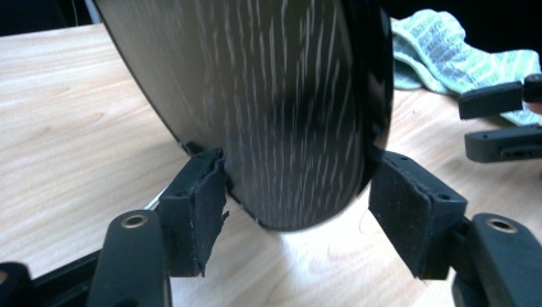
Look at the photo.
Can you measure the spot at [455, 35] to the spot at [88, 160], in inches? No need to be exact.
around 16 in
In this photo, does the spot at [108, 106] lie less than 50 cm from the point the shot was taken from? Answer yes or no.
yes
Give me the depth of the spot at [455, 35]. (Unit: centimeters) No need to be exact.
around 32 cm
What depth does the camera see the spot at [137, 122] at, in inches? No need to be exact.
around 10 in
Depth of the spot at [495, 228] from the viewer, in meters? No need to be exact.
around 0.06 m
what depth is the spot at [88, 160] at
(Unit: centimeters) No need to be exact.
around 21 cm
